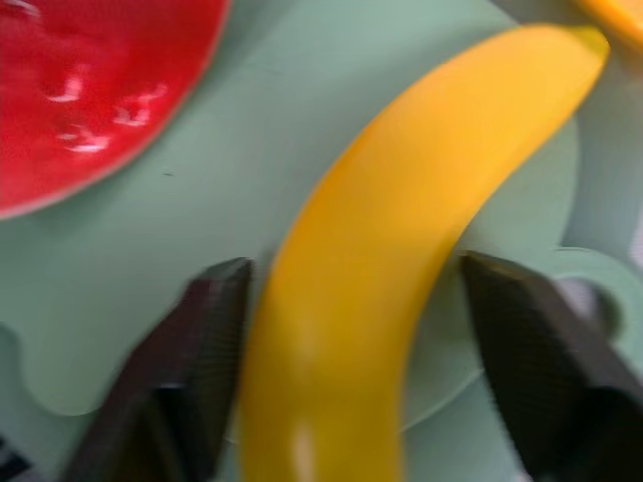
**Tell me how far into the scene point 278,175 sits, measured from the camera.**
11.3 cm

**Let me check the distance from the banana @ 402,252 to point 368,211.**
1.2 cm

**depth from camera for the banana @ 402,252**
8.6 cm

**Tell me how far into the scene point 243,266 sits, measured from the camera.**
9.3 cm

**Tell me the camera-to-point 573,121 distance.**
10.9 cm

